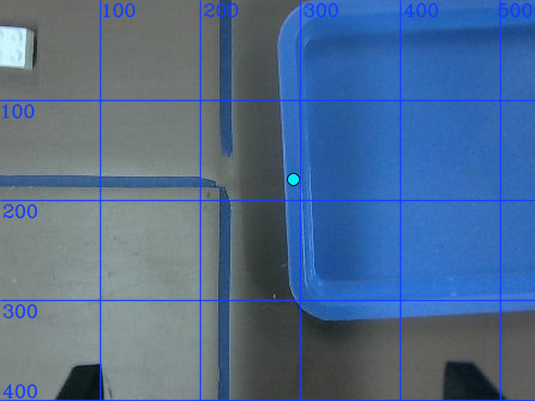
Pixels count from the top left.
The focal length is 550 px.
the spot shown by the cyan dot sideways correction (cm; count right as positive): +3.7
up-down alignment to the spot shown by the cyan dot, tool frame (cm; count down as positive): -1.7
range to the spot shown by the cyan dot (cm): 45.8
